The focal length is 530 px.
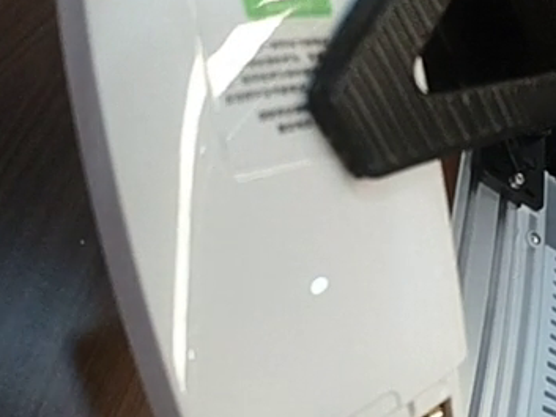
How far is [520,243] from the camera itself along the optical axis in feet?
1.179

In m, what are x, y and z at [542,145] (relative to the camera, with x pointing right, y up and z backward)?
(0.225, 0.055, -0.411)

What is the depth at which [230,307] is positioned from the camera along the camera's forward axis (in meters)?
0.063

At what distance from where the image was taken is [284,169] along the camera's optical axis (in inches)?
2.62

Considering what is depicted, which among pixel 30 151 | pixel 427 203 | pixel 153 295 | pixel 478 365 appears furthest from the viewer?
pixel 478 365

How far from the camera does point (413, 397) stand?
8.1 cm

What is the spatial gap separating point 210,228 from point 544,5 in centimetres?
7.9

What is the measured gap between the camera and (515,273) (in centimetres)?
34.6

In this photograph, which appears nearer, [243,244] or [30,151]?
[243,244]

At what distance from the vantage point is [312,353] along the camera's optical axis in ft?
0.228

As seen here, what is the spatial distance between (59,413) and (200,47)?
0.667 feet

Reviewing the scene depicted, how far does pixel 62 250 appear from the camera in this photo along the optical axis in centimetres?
24.0

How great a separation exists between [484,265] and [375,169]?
299 mm

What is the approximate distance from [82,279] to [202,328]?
197 mm

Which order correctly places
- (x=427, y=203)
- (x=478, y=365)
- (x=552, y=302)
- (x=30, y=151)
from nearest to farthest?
(x=427, y=203)
(x=30, y=151)
(x=478, y=365)
(x=552, y=302)

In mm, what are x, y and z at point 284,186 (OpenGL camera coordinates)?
(1, 3, -67)

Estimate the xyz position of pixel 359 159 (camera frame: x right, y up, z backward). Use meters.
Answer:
(0.011, 0.007, -0.070)

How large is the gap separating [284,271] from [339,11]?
0.121 ft

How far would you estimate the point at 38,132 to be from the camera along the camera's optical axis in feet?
0.853

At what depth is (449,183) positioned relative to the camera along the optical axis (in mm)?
360

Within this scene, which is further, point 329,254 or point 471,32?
point 471,32

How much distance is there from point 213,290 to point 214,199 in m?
0.011

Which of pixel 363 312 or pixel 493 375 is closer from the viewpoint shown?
pixel 363 312
